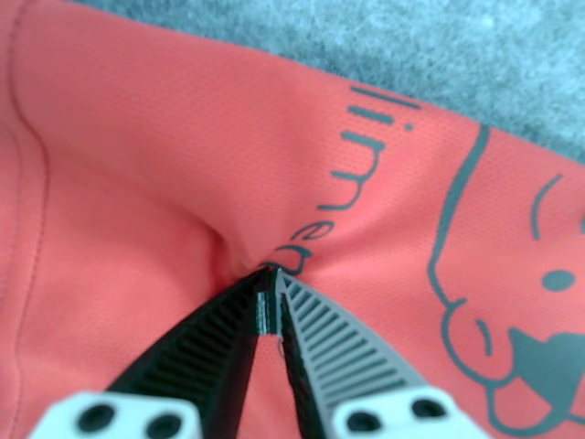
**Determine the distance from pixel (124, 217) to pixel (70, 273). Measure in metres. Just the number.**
0.025

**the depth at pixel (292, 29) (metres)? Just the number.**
0.112

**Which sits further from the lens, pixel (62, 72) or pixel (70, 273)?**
pixel (70, 273)

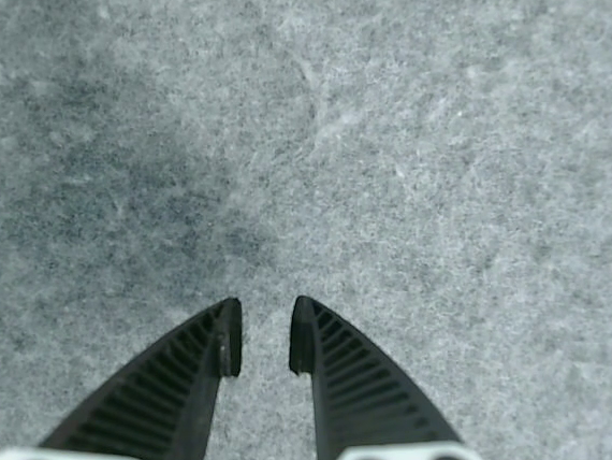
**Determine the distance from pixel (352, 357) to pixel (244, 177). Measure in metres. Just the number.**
0.072

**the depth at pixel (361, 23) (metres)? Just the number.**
0.153

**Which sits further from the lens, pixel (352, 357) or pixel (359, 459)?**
pixel (352, 357)

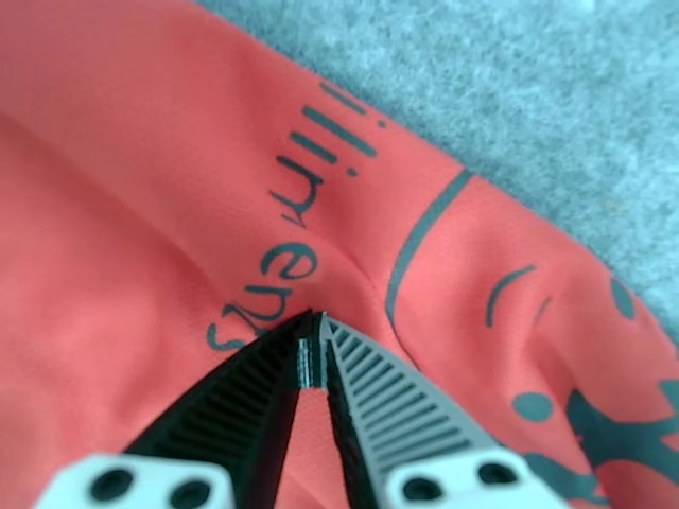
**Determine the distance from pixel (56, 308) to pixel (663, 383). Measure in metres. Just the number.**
0.163

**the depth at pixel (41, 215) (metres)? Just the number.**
0.124

